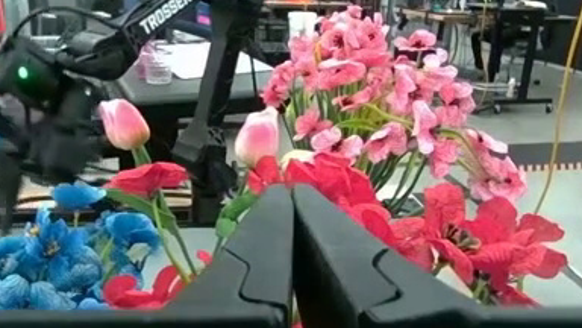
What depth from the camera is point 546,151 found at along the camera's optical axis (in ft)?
12.238

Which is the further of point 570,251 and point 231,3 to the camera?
point 570,251

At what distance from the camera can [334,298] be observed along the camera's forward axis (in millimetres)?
73

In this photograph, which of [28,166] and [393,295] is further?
[28,166]

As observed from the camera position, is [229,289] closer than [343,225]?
Yes

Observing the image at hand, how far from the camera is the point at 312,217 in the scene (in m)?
0.088

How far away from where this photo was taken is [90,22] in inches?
24.27

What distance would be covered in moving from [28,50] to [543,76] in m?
5.610

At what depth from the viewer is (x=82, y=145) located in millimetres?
526

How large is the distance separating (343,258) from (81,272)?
0.203 m

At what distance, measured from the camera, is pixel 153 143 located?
1.101m

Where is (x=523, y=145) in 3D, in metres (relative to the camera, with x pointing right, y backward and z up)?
(1.722, -3.847, 0.152)

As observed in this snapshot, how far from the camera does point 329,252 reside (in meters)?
0.075

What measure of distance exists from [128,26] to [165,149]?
0.559 meters

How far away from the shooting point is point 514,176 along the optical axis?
386mm

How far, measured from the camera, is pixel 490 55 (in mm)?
4882

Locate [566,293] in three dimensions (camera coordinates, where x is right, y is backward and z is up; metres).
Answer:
(1.122, -2.180, -0.526)

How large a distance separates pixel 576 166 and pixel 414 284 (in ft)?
13.029

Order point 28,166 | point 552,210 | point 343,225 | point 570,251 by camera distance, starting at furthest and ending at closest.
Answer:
point 552,210
point 570,251
point 28,166
point 343,225

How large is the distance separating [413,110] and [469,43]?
525.8 cm

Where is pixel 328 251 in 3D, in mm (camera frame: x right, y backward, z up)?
(5, -76, -13)

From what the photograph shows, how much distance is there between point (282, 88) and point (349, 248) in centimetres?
46.0

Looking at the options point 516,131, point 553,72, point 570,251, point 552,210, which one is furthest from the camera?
point 553,72
